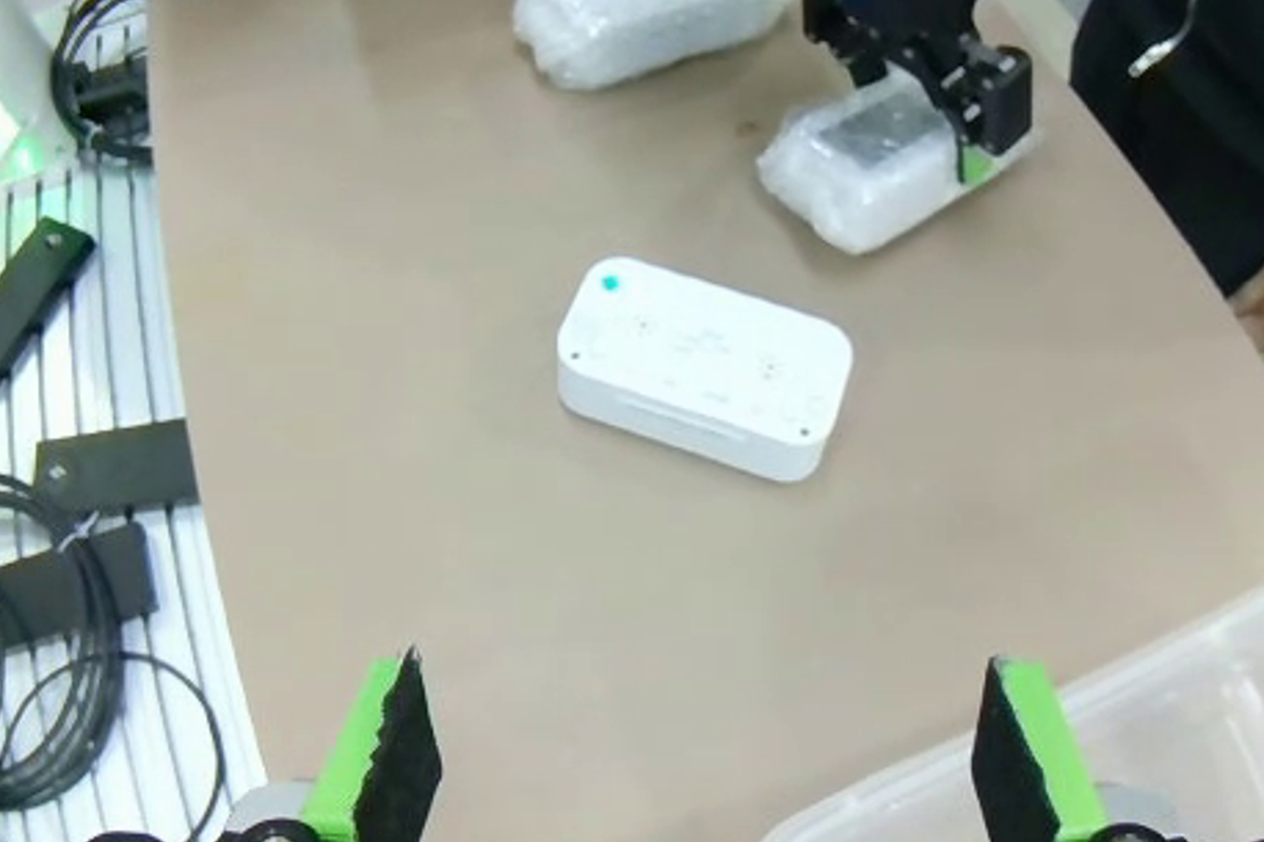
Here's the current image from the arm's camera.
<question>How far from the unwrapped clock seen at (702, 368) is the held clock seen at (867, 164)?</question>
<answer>15.1 centimetres</answer>
